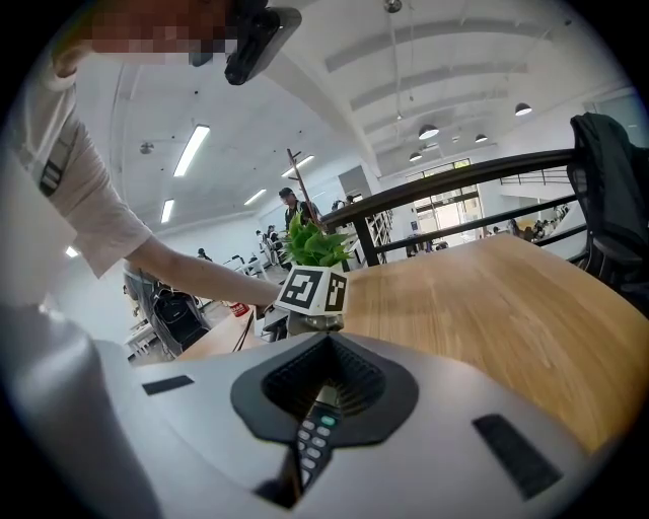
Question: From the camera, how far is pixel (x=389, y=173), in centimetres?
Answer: 662.5 centimetres

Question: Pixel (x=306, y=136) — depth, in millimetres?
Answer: 4132 millimetres

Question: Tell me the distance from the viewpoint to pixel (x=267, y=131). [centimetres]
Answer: 320.3 centimetres

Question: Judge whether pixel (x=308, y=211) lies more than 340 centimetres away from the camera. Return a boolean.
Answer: false

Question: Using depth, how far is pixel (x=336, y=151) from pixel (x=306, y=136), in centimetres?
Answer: 126.1 centimetres

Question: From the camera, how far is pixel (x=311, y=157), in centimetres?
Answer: 412.5 centimetres

